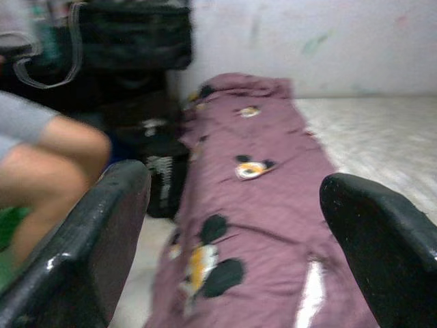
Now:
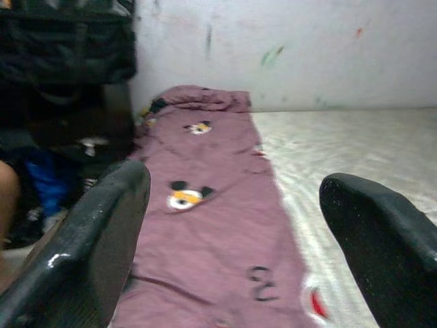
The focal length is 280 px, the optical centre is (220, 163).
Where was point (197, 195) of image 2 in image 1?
[262, 166]
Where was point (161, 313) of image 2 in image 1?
[258, 250]
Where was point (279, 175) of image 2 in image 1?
[331, 152]
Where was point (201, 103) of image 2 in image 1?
[247, 89]
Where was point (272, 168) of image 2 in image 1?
[324, 146]
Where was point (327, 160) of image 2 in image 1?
[372, 141]
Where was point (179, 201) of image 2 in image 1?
[246, 170]
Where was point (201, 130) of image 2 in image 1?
[252, 113]
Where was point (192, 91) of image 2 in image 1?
[238, 78]
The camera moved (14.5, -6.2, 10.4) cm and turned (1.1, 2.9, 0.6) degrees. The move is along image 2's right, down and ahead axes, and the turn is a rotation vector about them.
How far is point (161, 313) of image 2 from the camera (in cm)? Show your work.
In image 1: (258, 250)
Lens distortion: small
Without the rotation = (258, 250) rotated by (-1.1, -2.9, -0.6) degrees = (245, 255)
Shift in x = 245 - 161 = 84 px
Pixels from centre = 245 - 220 = 25 px
Depth = (focal length · move right - pixels from centre · move ahead) / shift = (280 · 14.5 - 25 · 10.4) / 84 = (4060 - 260) / 84 = 3800 / 84 = 45.2 cm
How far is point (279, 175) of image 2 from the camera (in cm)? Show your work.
In image 1: (331, 152)
Lens distortion: small
Without the rotation = (331, 152) rotated by (-1.1, -2.9, -0.6) degrees = (315, 156)
Shift in x = 315 - 279 = 36 px
Pixels from centre = 315 - 220 = 95 px
Depth = (focal length · move right - pixels from centre · move ahead) / shift = (280 · 14.5 - 95 · 10.4) / 36 = (4060 - 988) / 36 = 3072 / 36 = 85.3 cm
